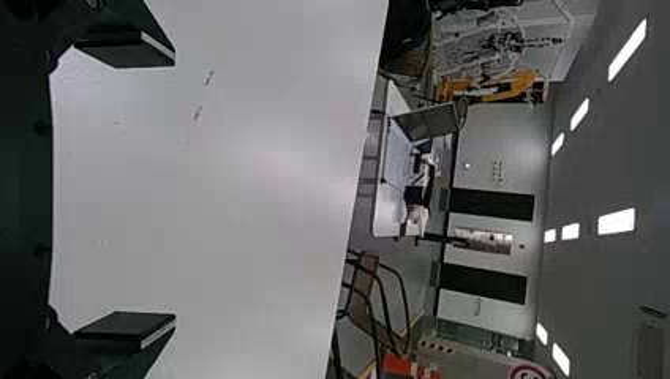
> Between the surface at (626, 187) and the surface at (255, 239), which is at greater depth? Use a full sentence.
Between the surface at (626, 187) and the surface at (255, 239), the more distant from the lens is the surface at (626, 187).
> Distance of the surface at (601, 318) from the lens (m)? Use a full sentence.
The surface at (601, 318) lies at roughly 4.52 meters from the camera.
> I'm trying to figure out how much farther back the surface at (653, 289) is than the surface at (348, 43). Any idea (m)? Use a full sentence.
Subtracting the depth of the surface at (348, 43) from that of the surface at (653, 289) gives 2.77 meters.
